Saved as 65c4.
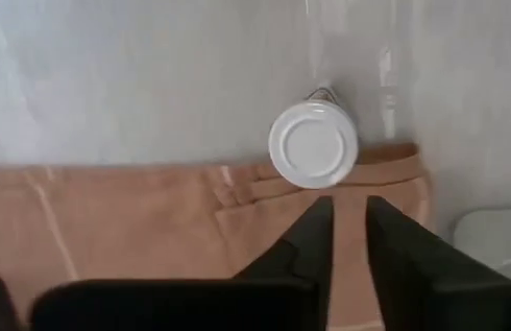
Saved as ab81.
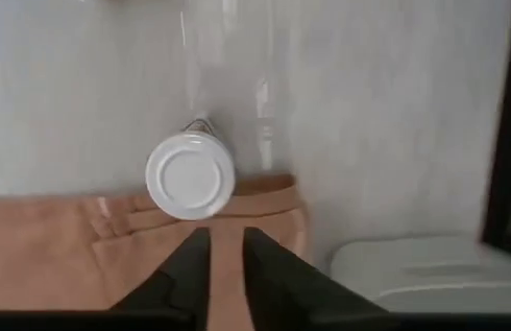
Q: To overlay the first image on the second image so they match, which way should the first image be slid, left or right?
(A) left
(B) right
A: A
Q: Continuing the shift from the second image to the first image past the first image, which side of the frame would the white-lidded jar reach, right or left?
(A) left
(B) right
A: B
